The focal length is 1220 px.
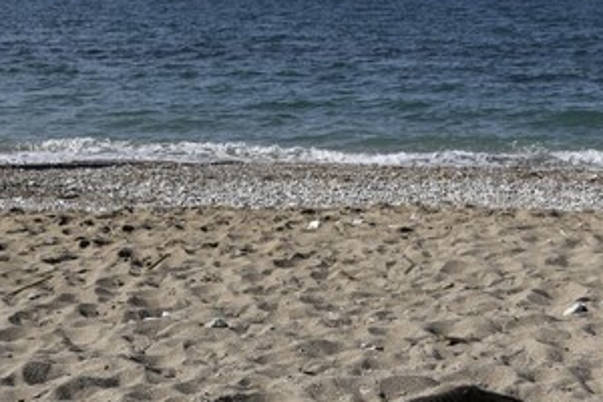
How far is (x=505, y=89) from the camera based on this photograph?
1076 inches

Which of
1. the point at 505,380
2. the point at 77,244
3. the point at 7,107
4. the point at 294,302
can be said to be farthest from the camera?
the point at 7,107

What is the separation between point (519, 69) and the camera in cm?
3190

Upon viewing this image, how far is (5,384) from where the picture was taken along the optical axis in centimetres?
660

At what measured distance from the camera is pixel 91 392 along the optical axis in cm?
645

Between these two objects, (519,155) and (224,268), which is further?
(519,155)

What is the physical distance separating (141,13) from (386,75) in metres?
49.9

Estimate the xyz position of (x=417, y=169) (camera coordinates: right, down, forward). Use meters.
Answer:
(1.62, -0.43, 17.06)

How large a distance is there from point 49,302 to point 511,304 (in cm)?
310

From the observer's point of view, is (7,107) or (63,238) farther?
(7,107)

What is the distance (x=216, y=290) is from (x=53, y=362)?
1847mm

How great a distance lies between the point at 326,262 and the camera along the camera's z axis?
30.6 ft

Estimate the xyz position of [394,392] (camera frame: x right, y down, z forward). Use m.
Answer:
(0.49, 1.01, 6.37)

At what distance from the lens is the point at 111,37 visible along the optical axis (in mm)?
48987

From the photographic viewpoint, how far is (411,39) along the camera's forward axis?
44.9 m

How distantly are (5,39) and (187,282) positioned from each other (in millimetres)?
41455

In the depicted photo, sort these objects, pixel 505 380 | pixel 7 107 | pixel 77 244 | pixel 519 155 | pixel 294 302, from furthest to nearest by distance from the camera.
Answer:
1. pixel 7 107
2. pixel 519 155
3. pixel 77 244
4. pixel 294 302
5. pixel 505 380

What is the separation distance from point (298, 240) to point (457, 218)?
1812mm

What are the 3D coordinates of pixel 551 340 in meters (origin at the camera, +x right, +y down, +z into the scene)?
(1.48, 0.82, 7.13)

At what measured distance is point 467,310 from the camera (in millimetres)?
7825

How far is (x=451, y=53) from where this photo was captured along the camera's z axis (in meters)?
37.7

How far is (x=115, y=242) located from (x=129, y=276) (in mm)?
1307

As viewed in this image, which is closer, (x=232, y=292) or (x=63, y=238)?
(x=232, y=292)
